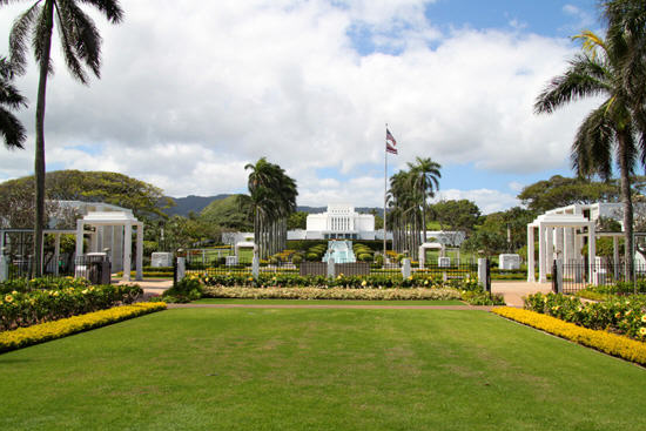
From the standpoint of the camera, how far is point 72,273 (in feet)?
82.6

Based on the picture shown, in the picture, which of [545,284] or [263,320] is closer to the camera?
[263,320]

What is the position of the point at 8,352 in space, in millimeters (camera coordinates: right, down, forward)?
(-4866, 2130, 7267)

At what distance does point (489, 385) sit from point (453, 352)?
5.89 feet

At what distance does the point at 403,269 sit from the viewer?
1833 centimetres

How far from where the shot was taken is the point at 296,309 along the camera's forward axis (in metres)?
12.9

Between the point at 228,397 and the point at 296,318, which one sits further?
the point at 296,318

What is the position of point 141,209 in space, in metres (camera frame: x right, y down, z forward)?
(-17.60, -0.57, 45.28)

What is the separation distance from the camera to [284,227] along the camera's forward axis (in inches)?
2205

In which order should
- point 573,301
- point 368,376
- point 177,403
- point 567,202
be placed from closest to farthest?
1. point 177,403
2. point 368,376
3. point 573,301
4. point 567,202

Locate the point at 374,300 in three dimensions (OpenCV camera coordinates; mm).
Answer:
(1752, 2896, 15791)

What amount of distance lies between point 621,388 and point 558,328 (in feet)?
12.0

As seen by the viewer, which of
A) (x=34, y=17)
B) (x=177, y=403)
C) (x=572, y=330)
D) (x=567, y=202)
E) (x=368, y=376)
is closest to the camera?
(x=177, y=403)

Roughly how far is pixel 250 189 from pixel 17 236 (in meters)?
18.4

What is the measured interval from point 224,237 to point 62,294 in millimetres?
51928

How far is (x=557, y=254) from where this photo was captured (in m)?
18.4

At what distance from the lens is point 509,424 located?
4.34 m

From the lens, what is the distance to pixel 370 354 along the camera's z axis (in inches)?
286

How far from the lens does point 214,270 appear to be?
2198 centimetres

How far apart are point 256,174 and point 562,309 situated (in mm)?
31483

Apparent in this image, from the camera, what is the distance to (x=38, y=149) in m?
15.1

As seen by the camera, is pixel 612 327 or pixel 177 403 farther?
pixel 612 327

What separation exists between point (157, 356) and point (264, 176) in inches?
1292
